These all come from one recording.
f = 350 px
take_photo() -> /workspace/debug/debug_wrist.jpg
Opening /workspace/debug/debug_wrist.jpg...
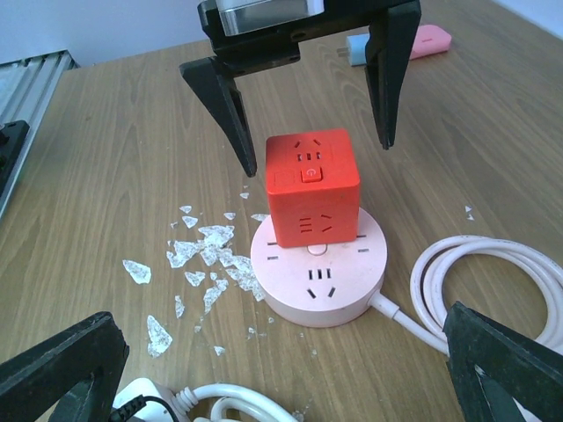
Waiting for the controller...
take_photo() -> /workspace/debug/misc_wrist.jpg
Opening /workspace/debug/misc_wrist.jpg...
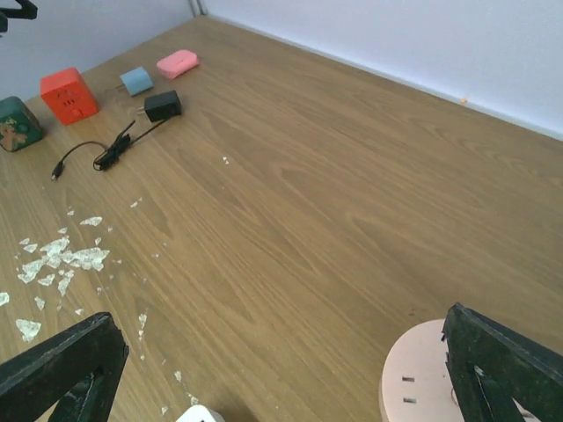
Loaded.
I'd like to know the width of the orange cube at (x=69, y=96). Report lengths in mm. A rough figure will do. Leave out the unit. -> 66
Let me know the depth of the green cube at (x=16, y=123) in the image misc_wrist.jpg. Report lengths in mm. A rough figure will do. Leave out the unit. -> 512
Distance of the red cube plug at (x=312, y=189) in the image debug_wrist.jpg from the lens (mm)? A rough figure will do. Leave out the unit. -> 210
